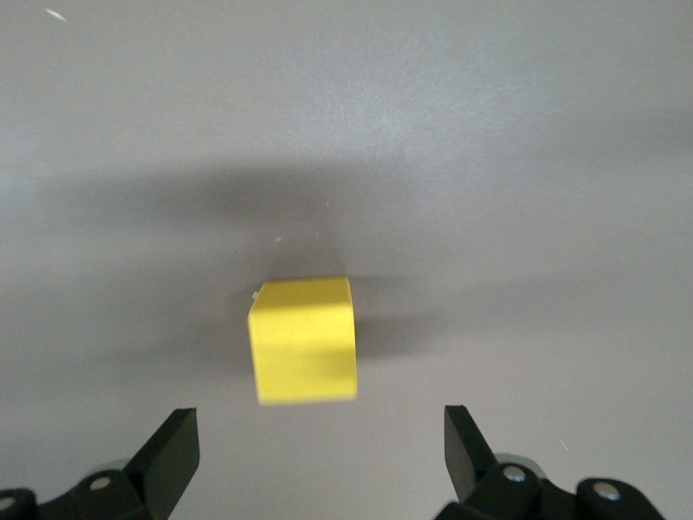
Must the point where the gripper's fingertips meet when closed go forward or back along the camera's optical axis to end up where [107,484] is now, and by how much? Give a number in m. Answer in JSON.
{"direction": "back", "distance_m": 0.062}

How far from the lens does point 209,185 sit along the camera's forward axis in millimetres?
228

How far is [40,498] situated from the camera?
0.273 m

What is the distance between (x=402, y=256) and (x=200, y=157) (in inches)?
4.86

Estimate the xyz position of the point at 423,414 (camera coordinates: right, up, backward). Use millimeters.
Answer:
(48, -98, -268)

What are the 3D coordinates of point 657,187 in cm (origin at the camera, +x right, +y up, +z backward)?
(17.6, 4.2, -23.7)

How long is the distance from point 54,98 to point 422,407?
27.2 cm

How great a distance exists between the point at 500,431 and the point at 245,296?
18.7 centimetres

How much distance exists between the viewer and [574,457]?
280 mm

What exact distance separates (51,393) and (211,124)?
0.631 feet

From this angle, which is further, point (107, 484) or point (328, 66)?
point (328, 66)

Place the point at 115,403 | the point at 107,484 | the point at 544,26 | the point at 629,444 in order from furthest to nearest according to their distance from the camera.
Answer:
the point at 629,444 > the point at 115,403 > the point at 544,26 > the point at 107,484

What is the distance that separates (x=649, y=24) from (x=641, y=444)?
0.258 meters

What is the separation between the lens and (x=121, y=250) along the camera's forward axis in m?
0.235

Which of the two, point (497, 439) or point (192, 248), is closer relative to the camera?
point (192, 248)

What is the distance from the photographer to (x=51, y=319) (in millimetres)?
243

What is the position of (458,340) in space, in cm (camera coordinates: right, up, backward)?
(6.7, -4.8, -25.6)

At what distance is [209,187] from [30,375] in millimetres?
161

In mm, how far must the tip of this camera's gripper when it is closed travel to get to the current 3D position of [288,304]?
64

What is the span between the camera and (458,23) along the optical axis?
0.212 m

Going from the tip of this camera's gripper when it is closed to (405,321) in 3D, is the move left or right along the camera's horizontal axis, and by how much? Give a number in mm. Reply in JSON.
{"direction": "right", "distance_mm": 45}

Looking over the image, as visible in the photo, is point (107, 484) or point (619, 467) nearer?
point (107, 484)

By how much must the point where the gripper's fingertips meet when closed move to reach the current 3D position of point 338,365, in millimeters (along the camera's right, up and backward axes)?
(5, 8, -46)

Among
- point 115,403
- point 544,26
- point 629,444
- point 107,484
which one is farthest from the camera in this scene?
point 629,444

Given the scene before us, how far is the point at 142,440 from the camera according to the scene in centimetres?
26.5

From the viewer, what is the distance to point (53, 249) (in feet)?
0.766

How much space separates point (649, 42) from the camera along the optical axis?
0.218 m
